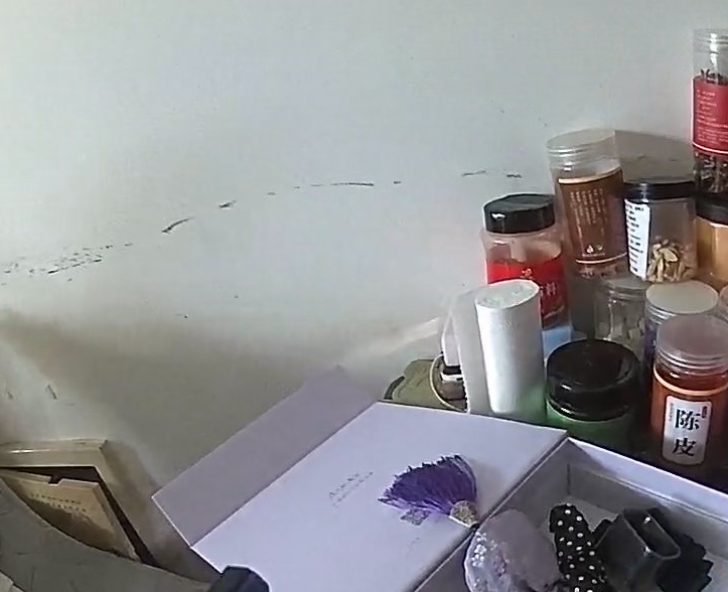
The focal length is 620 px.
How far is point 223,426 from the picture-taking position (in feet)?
2.46

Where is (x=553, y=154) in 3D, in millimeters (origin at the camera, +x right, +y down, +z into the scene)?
(149, -119, 481)

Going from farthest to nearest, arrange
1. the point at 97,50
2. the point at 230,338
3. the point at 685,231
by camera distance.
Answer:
the point at 230,338, the point at 97,50, the point at 685,231

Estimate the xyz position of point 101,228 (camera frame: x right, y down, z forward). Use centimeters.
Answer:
(-30.0, -8.4, 65.8)

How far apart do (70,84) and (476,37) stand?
0.42 metres

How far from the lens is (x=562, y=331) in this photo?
0.52m

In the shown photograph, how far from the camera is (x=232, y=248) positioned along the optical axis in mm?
634

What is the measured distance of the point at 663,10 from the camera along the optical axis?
1.439ft

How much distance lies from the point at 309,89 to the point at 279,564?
1.305ft

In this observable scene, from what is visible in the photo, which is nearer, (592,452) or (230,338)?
(592,452)

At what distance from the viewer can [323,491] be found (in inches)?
18.44

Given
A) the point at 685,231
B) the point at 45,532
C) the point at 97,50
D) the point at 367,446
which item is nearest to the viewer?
the point at 685,231

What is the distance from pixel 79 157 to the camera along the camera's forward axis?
0.62 m

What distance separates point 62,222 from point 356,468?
0.46 m

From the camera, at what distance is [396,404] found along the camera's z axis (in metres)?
0.59

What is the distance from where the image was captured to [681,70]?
45.7 centimetres

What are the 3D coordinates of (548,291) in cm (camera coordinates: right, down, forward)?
(15.5, -0.5, 50.9)

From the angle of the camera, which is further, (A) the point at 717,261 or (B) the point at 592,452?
(A) the point at 717,261

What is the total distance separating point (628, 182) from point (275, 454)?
38.2 centimetres

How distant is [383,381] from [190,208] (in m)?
0.28

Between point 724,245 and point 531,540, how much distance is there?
0.962 feet

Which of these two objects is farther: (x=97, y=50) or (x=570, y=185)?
(x=97, y=50)

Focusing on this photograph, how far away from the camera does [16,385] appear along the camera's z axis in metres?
0.81
